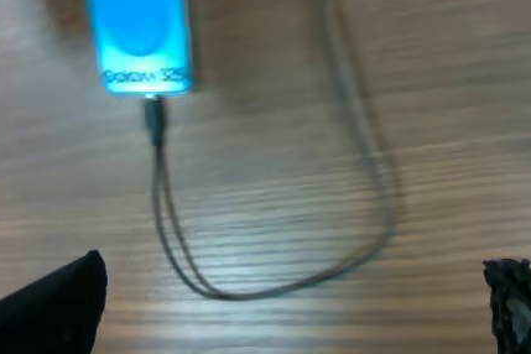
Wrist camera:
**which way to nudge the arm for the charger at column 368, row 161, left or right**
Right, no doubt.

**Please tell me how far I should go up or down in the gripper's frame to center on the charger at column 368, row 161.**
The gripper should go 0.053 m down.

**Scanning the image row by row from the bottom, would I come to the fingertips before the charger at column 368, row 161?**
Yes.

